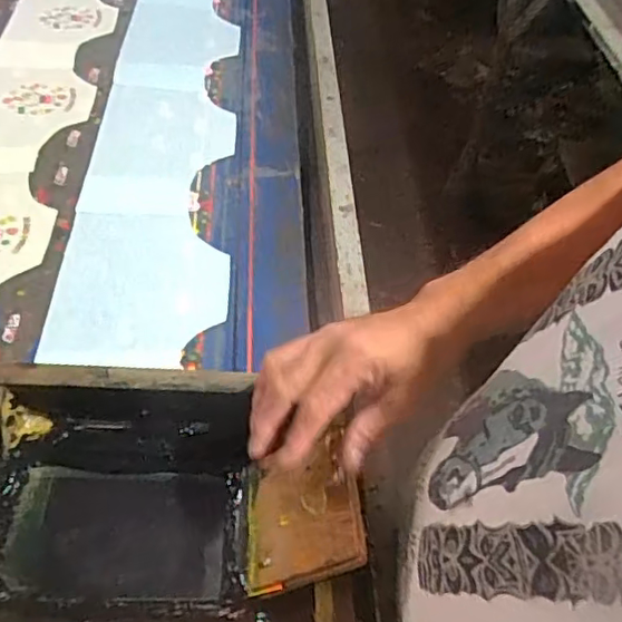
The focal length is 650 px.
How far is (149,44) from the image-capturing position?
0.99 meters

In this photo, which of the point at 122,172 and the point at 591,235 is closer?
the point at 591,235

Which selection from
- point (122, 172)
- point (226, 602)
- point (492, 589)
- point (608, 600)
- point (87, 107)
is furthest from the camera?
point (87, 107)

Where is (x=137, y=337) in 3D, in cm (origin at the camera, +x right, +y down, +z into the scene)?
(-16.4, 2.5, 61.7)

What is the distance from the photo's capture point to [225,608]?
46.3 cm

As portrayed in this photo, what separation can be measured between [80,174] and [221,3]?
0.54m

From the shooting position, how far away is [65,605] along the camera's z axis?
1.503 ft

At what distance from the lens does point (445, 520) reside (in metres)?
0.40

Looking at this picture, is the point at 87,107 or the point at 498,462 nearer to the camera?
the point at 498,462

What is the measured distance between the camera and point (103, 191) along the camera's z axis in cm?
73.9

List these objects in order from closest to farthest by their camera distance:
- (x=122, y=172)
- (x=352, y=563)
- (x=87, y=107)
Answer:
(x=352, y=563)
(x=122, y=172)
(x=87, y=107)

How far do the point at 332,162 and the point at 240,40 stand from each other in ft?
1.06

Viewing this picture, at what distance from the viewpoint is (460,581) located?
0.37m

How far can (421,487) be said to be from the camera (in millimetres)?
443

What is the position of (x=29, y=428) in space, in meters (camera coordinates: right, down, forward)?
(-0.233, 0.097, 0.538)

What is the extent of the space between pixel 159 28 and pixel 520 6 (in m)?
1.17

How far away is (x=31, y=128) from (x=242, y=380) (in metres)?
0.51

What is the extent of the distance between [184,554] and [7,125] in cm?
61.6

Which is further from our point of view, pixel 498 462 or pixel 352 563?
pixel 352 563

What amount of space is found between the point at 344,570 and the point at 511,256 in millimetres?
258

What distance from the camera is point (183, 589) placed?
475mm

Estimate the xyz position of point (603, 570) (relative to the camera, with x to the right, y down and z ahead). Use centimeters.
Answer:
(13.0, 11.5, 28.9)

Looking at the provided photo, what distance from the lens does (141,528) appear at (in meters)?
0.51
